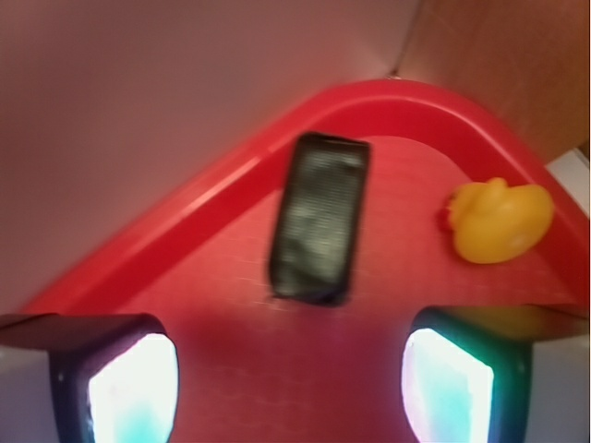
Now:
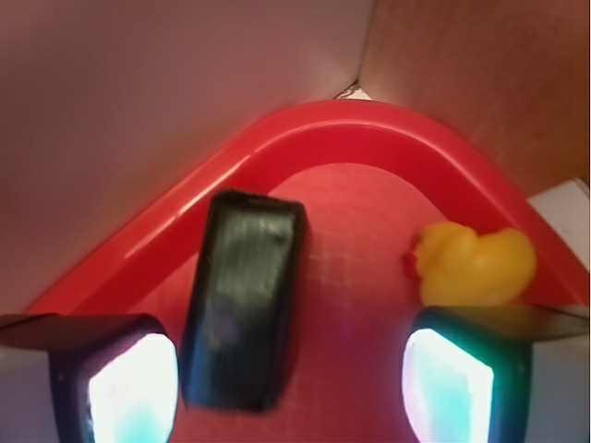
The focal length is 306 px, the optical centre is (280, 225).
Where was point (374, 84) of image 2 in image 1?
[413, 71]
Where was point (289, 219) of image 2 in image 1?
[358, 153]
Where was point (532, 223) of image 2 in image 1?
[549, 185]
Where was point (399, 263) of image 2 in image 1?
[433, 220]
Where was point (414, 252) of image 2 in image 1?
[448, 207]
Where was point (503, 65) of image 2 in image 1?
[525, 49]
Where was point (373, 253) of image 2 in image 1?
[411, 211]
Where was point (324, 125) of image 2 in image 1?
[374, 98]
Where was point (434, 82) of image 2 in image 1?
[467, 66]
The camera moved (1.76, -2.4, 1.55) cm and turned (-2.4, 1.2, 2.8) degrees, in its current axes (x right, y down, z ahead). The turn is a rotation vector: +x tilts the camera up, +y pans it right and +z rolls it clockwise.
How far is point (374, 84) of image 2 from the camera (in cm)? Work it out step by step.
In image 1: (413, 71)
Lens distortion: too large to triangulate
Depth ≈ 12.0 cm
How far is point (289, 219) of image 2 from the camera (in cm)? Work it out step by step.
In image 1: (358, 153)
Lens distortion: small
Corrected for the turn = (358, 153) rotated by (2.4, -1.2, -2.8) degrees = (348, 136)
Disparity in y = 136 - 219 = -83 px
Pixels from centre = 136 - 225 = -89 px
Depth = (focal length · move down - pixels from centre · move ahead) / disparity = (306 · (-2.4) - (-89) · 1.55) / (-83) = (-734.4 - (-137.95)) / (-83) = -596.45 / (-83) = 7.2 cm
